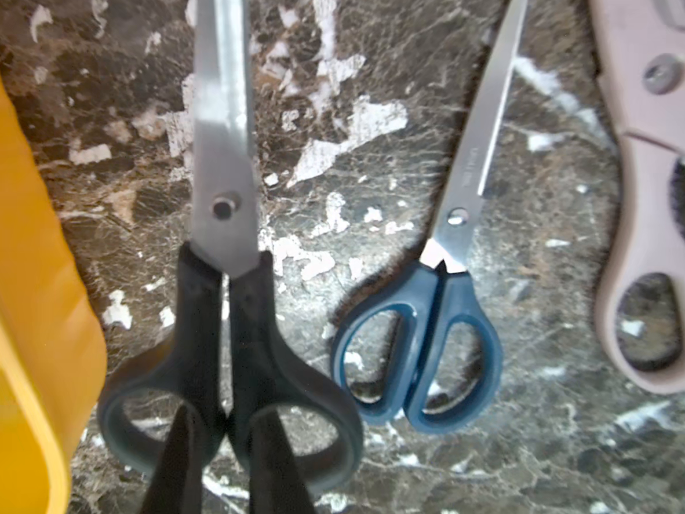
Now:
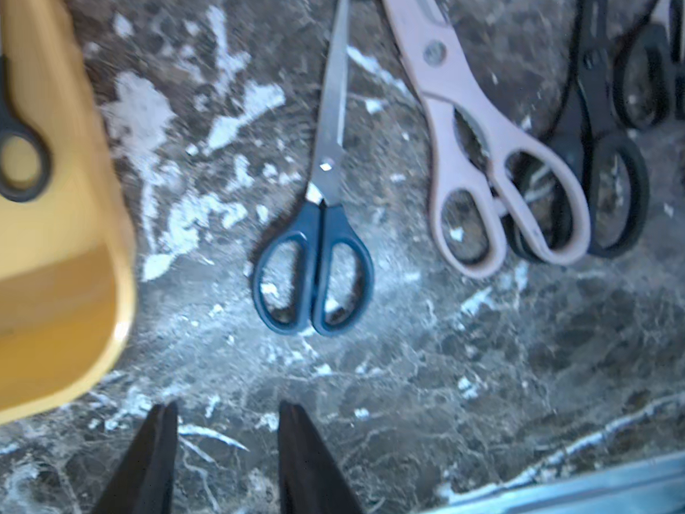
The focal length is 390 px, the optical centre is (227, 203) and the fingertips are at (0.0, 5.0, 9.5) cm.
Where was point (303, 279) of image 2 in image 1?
[401, 357]
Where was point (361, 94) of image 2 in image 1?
[523, 124]
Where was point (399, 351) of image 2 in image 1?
[515, 456]
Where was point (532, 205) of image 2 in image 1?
out of view
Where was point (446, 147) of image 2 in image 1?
[649, 213]
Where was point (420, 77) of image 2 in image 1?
[630, 110]
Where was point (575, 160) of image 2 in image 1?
out of view
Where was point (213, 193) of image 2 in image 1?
[293, 235]
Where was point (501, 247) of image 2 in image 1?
out of view
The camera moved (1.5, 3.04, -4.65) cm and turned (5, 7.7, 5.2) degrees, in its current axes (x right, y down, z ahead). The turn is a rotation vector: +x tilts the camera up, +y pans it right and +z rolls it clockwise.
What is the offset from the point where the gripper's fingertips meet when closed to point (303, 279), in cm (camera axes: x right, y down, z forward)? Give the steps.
Match in image 1: (401, 357)
Lens distortion: small
Corrected for the turn = (401, 357) rotated by (-5, -7.7, -5.2) degrees = (361, 374)
Shift in y = 374 - 279 = 95 px
Pixels from centre = 374 - 203 = 171 px
Depth = (focal length × move down - pixels from centre × move ahead) / shift = (390 × 3.04 - 171 × (-4.65)) / 95 = (1185.6 - (-795.15)) / 95 = 1980.75 / 95 = 20.9 cm
Right of the camera ≈ 4.0 cm
Down from the camera ≈ 3.8 cm
Offset = (right, down, depth) - fingertips = (4.0, 3.8, 20.9) - (0.0, 5.0, 9.5) = (4.0, -1.2, 11.4) cm
Would the fingertips close on that exact spot? no
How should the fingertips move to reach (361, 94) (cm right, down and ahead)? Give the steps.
Match in image 1: (523, 124)
Lens distortion: small
Corrected for the turn = (523, 124) rotated by (-5, -7.7, -5.2) degrees = (438, 142)
Shift in x = 438 - 361 = 77 px
Pixels from centre = 438 - 227 = 211 px
Depth = (focal length × move right - pixels from centre × move ahead) / shift = (390 × 1.5 - 211 × (-4.65)) / 77 = (585 - (-981.15)) / 77 = 1566.15 / 77 = 20.3 cm
Right of the camera ≈ 7.0 cm
Down from the camera ≈ -5.4 cm
Offset = (right, down, depth) - fingertips = (7.0, -5.4, 20.3) - (0.0, 5.0, 9.5) = (7.0, -10.4, 10.8) cm
Would the fingertips close on that exact spot? no
